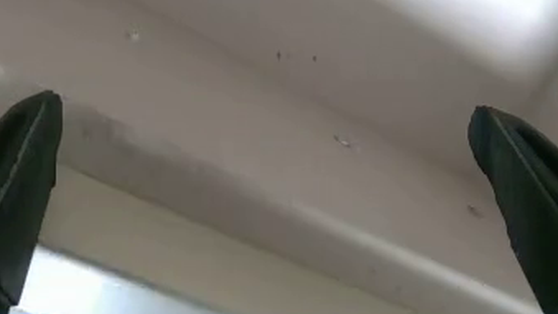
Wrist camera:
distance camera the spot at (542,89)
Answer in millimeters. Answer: It's about 289 millimeters away.
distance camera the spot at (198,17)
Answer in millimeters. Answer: It's about 253 millimeters away.
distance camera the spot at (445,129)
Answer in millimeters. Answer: It's about 299 millimeters away.
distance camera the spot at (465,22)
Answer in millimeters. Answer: It's about 274 millimeters away.
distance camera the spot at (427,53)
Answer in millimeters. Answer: It's about 281 millimeters away.
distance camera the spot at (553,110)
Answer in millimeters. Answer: It's about 275 millimeters away.
